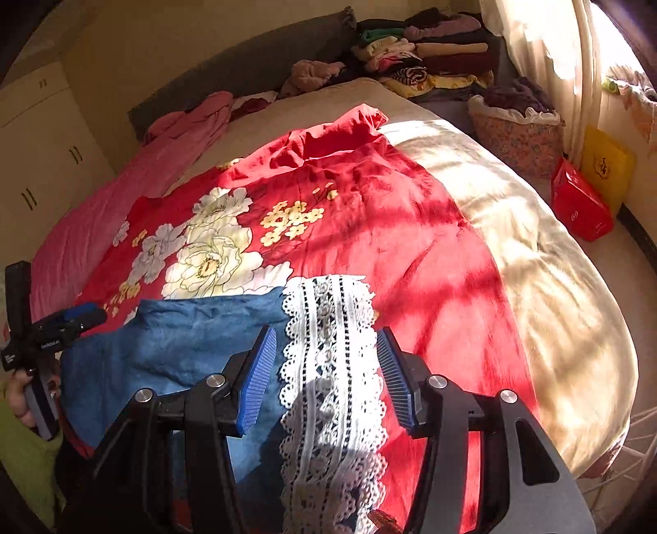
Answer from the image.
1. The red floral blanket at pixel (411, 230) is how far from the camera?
25.6 centimetres
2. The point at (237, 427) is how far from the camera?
6.1 centimetres
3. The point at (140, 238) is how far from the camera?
43.8 centimetres
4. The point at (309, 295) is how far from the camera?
20.3 centimetres
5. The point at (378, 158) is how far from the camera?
36.2 centimetres
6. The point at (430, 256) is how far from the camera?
22.0 centimetres
